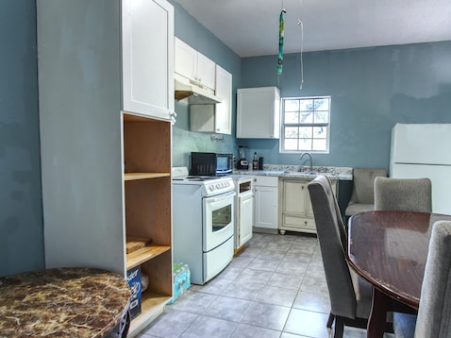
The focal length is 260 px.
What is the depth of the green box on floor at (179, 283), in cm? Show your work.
Endpoints: (179, 263), (173, 302)
Real size ≈ 33.1 cm
Size in pixels = √((179 − 173)² + (302 − 263)²) = 39 px
Distance = focal length × real size / size in pixels = 260 × 33.1 / 39 = 220.7 cm
